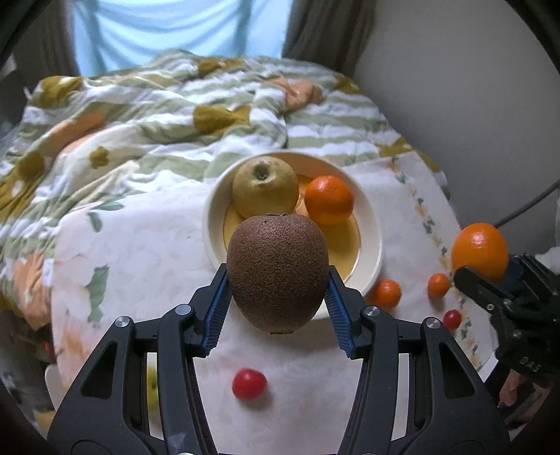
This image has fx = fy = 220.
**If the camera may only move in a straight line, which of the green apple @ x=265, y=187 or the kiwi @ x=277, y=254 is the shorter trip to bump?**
the kiwi

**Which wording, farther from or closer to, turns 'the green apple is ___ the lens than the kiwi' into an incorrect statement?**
closer to

